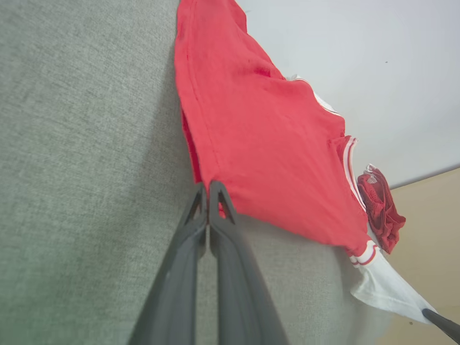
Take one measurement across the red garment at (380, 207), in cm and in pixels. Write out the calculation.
True size ≈ 16.4 cm
Opposite edges: (363, 174), (397, 241)
Size in pixels = √((397 - 363)² + (241 - 174)²) = 75 px
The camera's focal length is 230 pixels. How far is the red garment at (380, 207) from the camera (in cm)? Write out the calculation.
Distance from the camera = focal length × true size / size in pixels = 230 × 16.4 / 75 = 50.3 cm
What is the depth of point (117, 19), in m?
0.159
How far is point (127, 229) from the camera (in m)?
0.122
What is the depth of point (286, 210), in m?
0.210
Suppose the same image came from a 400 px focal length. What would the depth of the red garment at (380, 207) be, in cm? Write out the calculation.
Distance from the camera = focal length × true size / size in pixels = 400 × 16.4 / 75 = 87.5 cm
